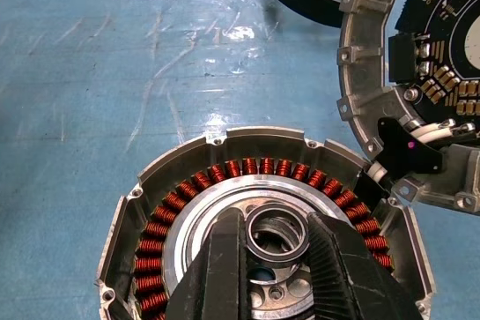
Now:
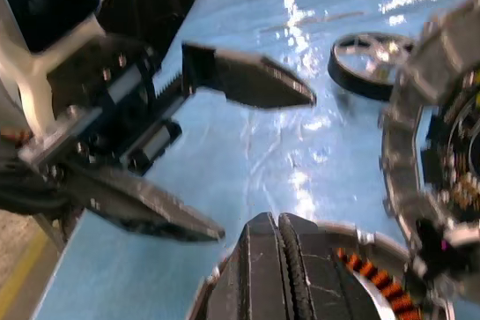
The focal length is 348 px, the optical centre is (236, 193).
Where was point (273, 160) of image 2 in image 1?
[183, 66]
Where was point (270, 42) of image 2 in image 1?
out of view
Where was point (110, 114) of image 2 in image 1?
out of view
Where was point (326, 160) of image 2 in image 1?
[243, 72]
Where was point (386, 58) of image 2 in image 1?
out of view
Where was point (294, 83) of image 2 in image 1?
out of view
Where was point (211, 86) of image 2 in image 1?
out of view
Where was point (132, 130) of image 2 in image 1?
out of view
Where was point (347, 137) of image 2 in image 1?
[270, 52]
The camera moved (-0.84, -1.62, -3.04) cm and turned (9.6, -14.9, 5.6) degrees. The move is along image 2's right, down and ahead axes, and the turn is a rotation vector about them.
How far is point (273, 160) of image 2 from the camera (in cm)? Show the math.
Match in image 1: (183, 66)
Lens distortion: small
Without the rotation = (183, 66) rotated by (-9.6, 14.9, -5.6) degrees = (266, 131)
Disparity in y = 131 − 160 = -29 px
Pixels from centre = 131 − 193 = -62 px
Depth = (focal length × move down − pixels from centre × move ahead) / disparity = (348 × (-1.62) − (-62) × (-3.04)) / (-29) = (-563.76 − 188.48) / (-29) = -752.24 / (-29) = 25.9 cm
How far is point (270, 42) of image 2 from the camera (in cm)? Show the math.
Match in image 1: out of view, so can't triangulate
Estimated depth ≈ 41.6 cm
